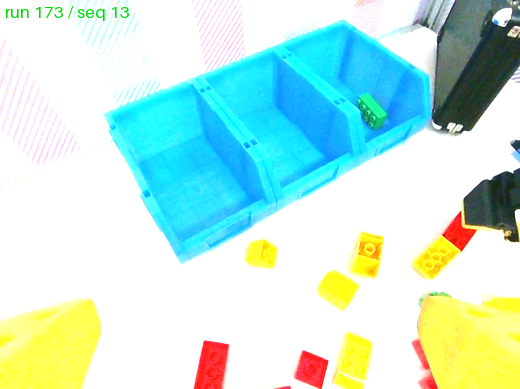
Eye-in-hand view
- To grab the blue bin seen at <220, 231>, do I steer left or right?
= left
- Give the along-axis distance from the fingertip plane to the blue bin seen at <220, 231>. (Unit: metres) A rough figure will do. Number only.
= 0.29
